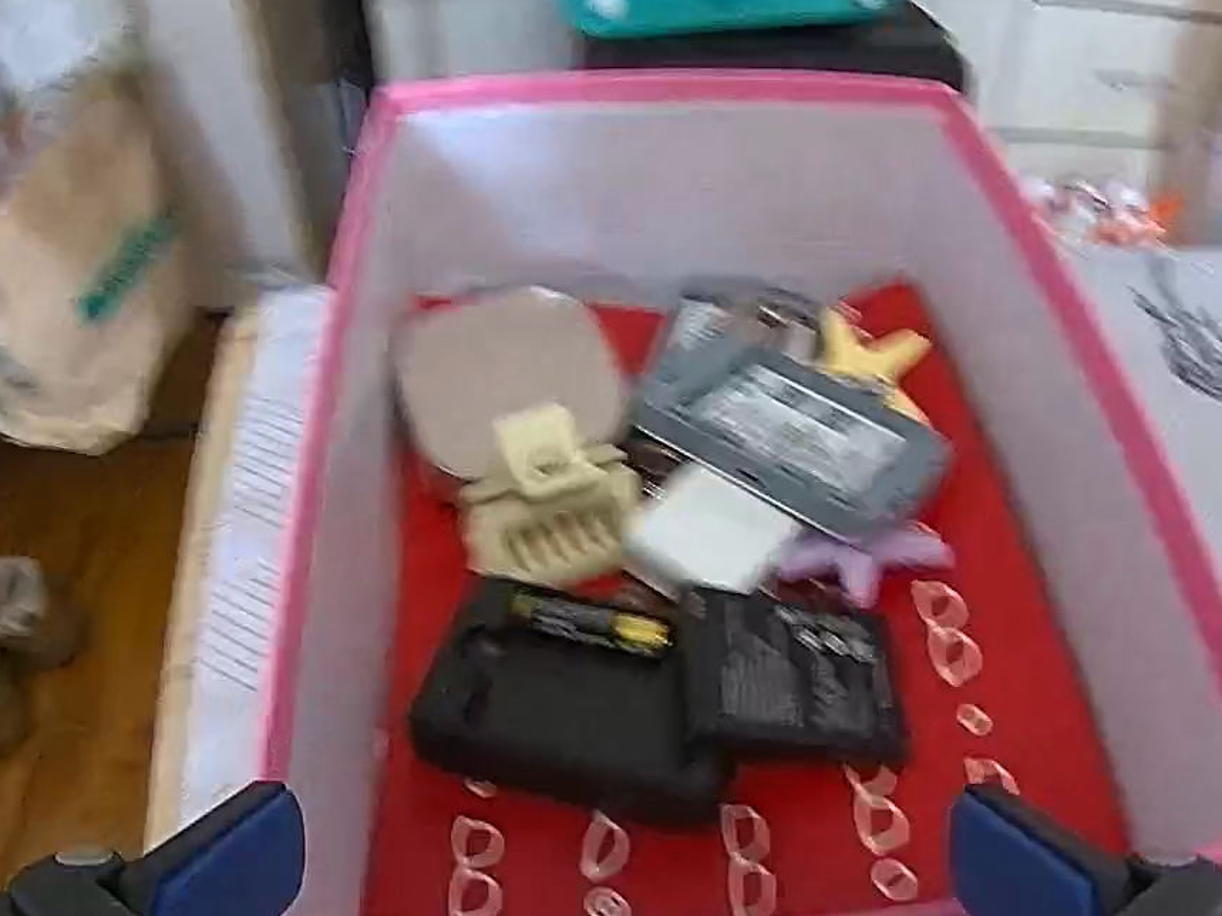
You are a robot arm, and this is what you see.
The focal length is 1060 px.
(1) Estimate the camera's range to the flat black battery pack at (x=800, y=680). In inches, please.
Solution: 11.1 inches.
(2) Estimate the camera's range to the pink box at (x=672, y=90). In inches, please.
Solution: 13.7 inches.
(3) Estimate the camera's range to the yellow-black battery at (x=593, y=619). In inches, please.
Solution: 11.9 inches.
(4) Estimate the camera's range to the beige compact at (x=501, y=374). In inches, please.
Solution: 13.8 inches.
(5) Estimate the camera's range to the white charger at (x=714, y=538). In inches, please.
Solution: 12.4 inches.
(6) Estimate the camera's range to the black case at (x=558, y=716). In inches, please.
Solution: 11.3 inches.
